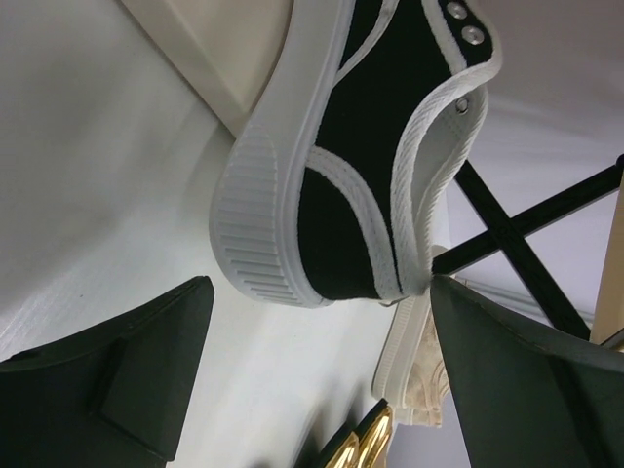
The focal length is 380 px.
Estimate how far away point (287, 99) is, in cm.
15.1
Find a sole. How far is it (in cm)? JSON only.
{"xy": [254, 243], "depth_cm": 14.7}
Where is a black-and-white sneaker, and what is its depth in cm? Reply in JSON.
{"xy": [361, 131], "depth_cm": 13.6}
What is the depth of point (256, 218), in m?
0.14
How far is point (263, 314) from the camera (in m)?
0.27
